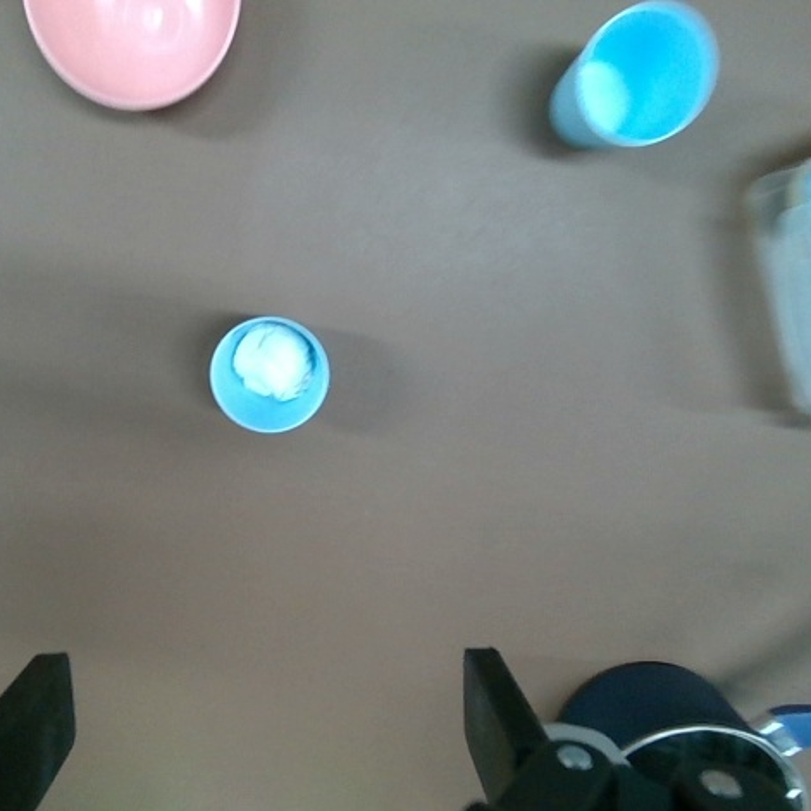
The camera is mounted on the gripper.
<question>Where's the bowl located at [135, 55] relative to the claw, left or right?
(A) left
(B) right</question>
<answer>(A) left</answer>
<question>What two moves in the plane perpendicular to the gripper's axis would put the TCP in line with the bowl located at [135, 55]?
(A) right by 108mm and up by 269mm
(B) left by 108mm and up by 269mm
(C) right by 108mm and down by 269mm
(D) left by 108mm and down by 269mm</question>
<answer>(B) left by 108mm and up by 269mm</answer>
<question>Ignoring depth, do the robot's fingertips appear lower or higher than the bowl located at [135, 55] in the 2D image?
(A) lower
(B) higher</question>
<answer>(A) lower</answer>
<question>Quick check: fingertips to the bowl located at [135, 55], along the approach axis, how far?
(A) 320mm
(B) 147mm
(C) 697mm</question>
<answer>(A) 320mm</answer>
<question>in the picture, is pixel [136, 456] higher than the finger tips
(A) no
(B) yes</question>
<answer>(B) yes</answer>
